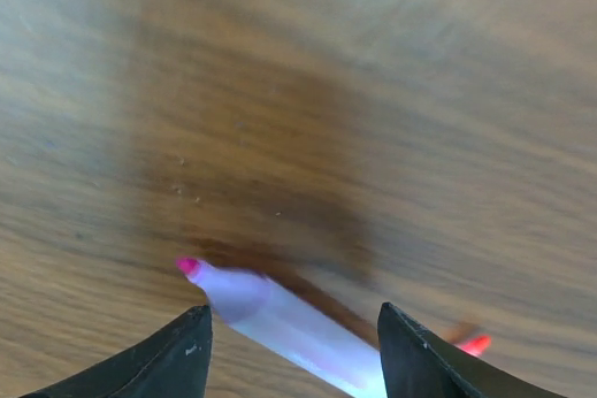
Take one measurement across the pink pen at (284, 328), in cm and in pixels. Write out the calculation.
Real size ≈ 2.1 cm
Opposite edges: (272, 351), (301, 300)
Size in pixels = √((301 − 272)² + (351 − 300)²) = 59 px
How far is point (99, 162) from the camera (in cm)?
12.2
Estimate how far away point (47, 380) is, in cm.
16.8
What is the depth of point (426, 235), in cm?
15.0
